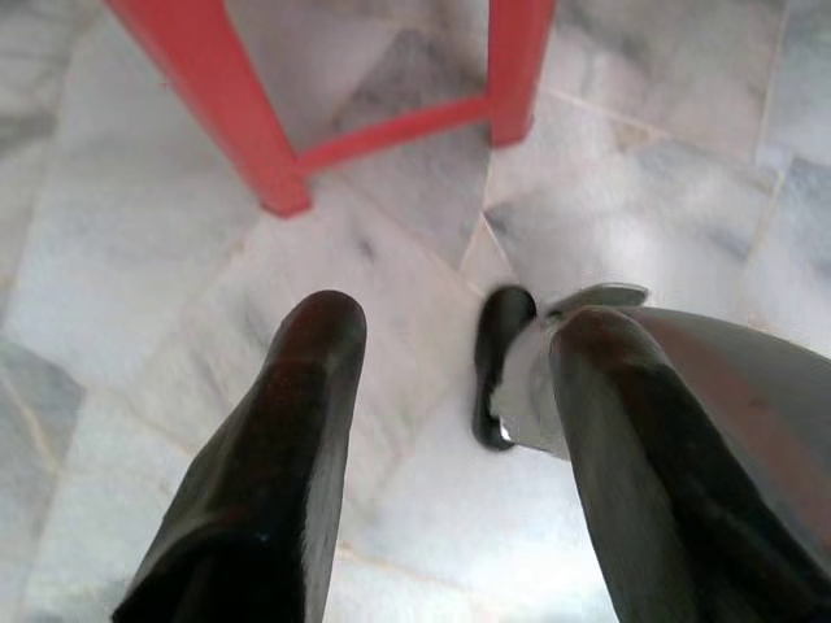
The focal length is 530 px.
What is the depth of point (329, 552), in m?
0.078
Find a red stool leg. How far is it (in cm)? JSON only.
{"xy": [188, 35], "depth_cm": 29.4}
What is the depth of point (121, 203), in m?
0.659
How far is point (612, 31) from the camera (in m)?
0.648
